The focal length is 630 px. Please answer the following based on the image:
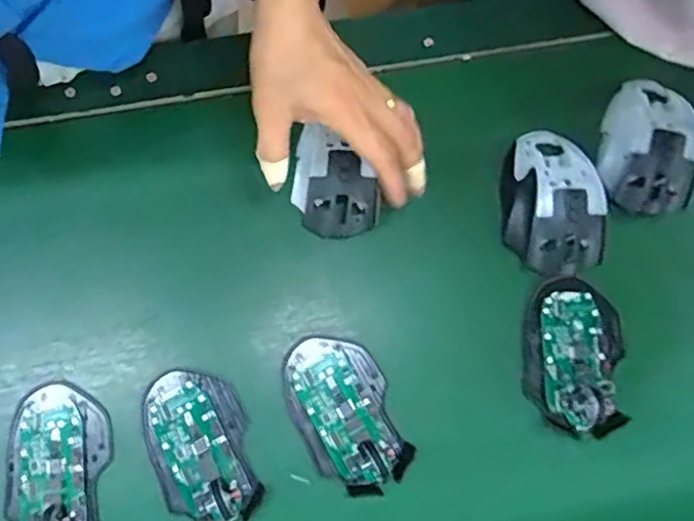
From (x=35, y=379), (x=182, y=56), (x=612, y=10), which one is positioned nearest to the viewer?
(x=35, y=379)

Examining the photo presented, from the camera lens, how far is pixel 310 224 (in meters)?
0.500

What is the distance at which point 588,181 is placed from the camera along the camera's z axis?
513mm

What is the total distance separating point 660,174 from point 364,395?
28.5cm

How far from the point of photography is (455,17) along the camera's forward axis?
0.550m

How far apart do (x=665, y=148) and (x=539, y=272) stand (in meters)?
0.134

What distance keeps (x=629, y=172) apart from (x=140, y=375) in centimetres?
41.1

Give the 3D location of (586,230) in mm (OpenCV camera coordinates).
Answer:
(176, -24, 514)

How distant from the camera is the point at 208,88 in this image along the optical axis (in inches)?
20.10

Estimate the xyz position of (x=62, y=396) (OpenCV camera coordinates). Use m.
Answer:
(-0.213, 0.101, 0.450)

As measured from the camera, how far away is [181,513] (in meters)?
0.452

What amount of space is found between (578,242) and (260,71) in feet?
0.919

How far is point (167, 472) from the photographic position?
45.4 centimetres

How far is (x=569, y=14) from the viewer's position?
55.2 centimetres

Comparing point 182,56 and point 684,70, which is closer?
point 182,56

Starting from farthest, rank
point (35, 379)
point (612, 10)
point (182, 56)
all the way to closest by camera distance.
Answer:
point (612, 10), point (182, 56), point (35, 379)

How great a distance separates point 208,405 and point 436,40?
359 mm

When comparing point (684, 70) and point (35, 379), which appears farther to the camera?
point (684, 70)

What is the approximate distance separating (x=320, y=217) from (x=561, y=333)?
7.91 inches

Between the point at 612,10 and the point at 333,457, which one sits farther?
the point at 612,10

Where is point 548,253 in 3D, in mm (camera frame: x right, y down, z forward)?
(149, -7, 517)

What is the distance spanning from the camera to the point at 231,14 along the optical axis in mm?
570

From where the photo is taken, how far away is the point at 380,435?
476mm
